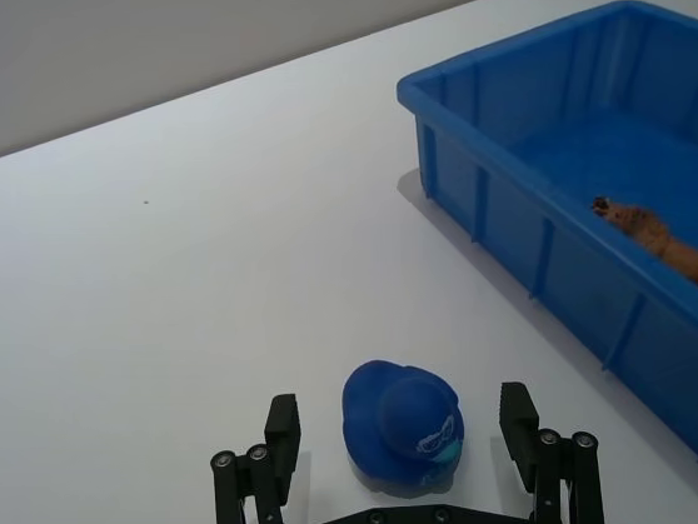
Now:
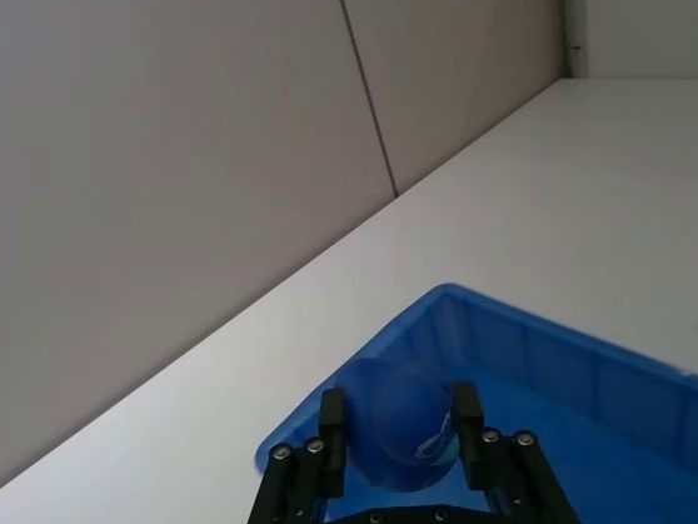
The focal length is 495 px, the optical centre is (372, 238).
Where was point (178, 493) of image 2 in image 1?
[289, 146]
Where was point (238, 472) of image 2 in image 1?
[350, 144]
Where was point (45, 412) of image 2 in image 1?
[172, 56]
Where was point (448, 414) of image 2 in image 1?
on the gripper
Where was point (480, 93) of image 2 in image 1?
out of view
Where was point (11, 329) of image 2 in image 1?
out of view
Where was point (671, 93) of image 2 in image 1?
out of view
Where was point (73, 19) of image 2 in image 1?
out of view
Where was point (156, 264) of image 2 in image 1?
out of view
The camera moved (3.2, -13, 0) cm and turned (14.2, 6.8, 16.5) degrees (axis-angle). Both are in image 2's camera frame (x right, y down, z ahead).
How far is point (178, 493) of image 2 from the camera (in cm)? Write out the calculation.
Same point in image 1: (289, 146)
Lens distortion: small
With the camera's turn undone = (289, 146) rotated by (-14.2, -6.8, -16.5) degrees = (223, 304)
Parallax in y = 304 - 493 = -189 px
Pixels from centre = 304 - 238 = 66 px
Depth = (focal length * move down - pixels from centre * move ahead) / parallax = (495 * (-13) - 66 * 0) / (-189) = (-6435 - 0) / (-189) = -6435 / (-189) = 34.0 cm
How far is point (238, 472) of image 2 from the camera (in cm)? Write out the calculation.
Same point in image 1: (350, 144)
Lens distortion: small
With the camera's turn undone = (350, 144) rotated by (-14.2, -6.8, -16.5) degrees = (283, 284)
Parallax in y = 284 - 472 = -188 px
Pixels from centre = 284 - 238 = 46 px
Depth = (focal length * move down - pixels from centre * move ahead) / parallax = (495 * (-13) - 46 * 0) / (-188) = (-6435 - 0) / (-188) = -6435 / (-188) = 34.2 cm
